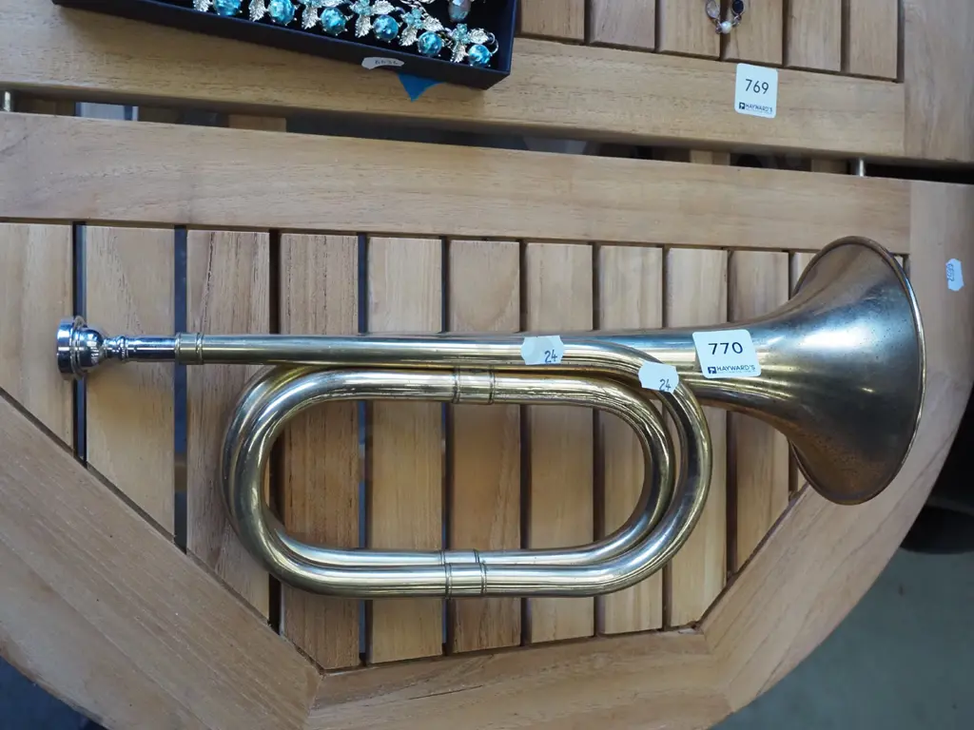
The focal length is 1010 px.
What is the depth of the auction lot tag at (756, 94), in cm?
69.1
